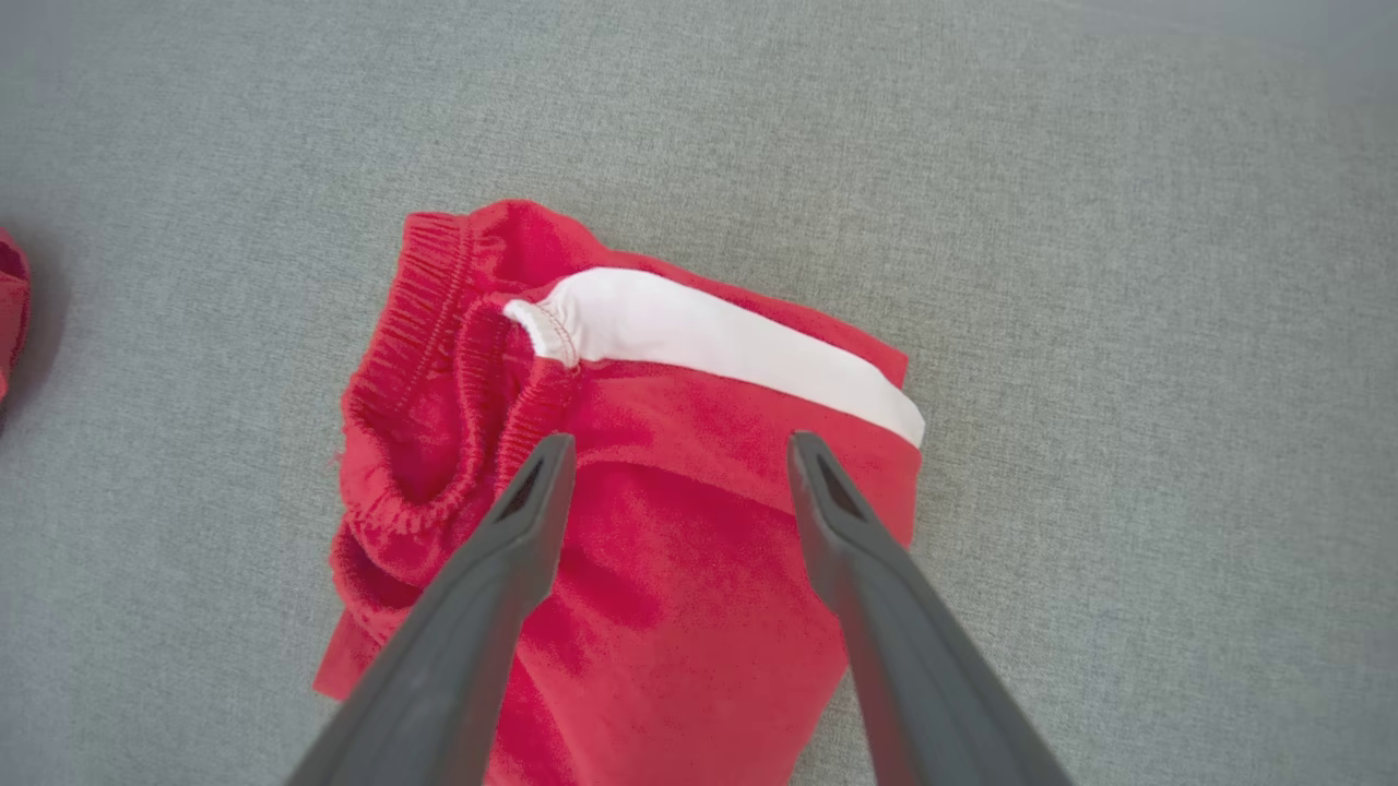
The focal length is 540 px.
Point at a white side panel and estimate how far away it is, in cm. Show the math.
Position in the image: (720, 348)
Opposite edges: (517, 299), (892, 384)
Span in pixels = √((892 − 517)² + (384 − 299)²) = 385 px
Real span ≈ 11.0 cm
Distance = focal length × real span ÷ span in pixels = 540 × 11.0 ÷ 385 = 15.4 cm
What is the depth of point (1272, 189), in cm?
18.6
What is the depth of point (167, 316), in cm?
19.7
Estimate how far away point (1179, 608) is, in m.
0.165
